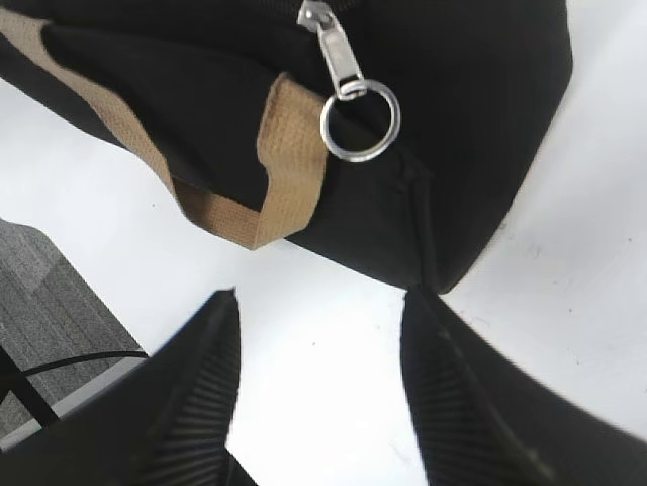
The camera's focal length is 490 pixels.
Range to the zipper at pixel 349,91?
Approximately 15.8 centimetres
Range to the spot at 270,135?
Approximately 18.4 centimetres
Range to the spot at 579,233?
Approximately 28.9 centimetres
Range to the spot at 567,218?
Approximately 29.1 centimetres
